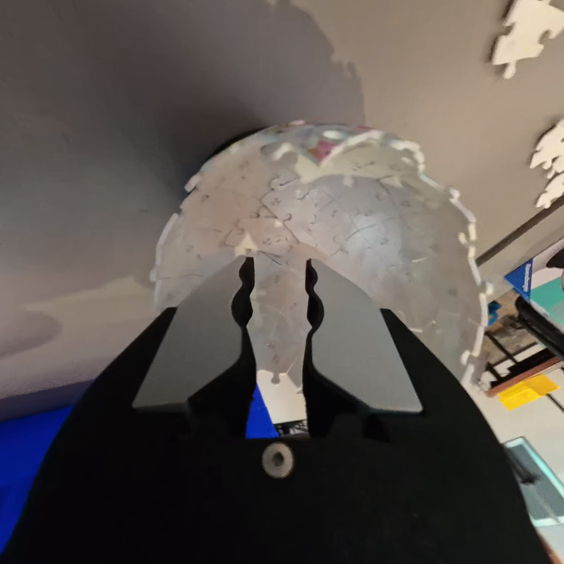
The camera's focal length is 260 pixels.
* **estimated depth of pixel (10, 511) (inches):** 7.1
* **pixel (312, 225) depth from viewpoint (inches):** 5.7
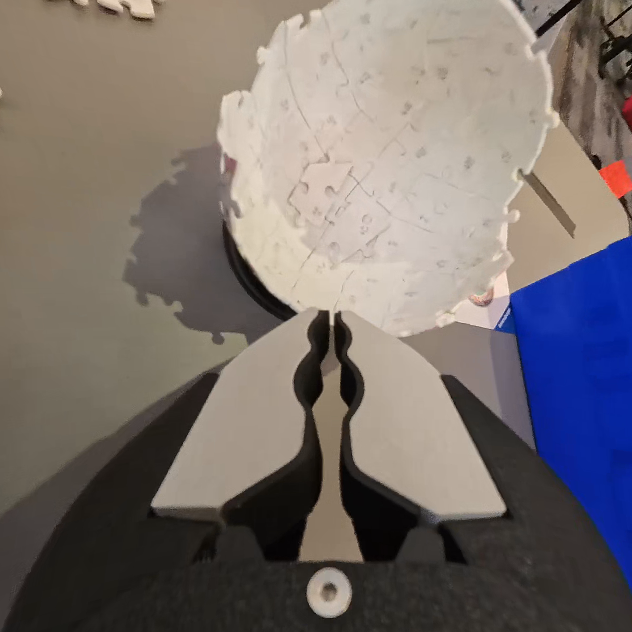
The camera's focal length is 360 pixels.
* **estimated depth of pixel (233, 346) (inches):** 6.7
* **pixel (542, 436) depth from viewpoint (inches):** 10.2
